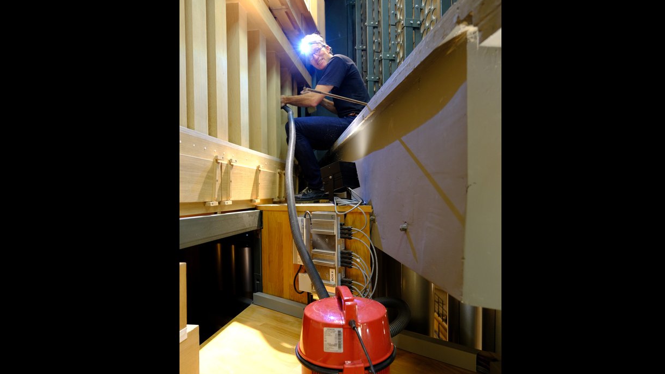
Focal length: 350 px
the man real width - 2 ft
